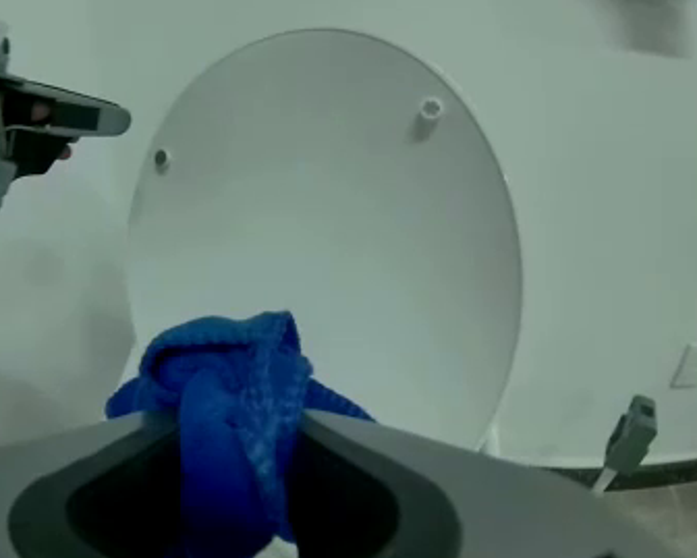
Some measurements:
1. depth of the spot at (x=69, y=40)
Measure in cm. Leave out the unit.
40.8
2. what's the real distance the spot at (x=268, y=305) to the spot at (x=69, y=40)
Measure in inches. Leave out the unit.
31.5
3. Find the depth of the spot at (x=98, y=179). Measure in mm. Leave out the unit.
559
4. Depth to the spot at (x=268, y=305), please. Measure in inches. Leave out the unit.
11.9
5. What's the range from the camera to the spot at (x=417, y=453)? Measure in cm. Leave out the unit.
7.8
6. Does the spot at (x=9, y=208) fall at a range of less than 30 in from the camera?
Yes.
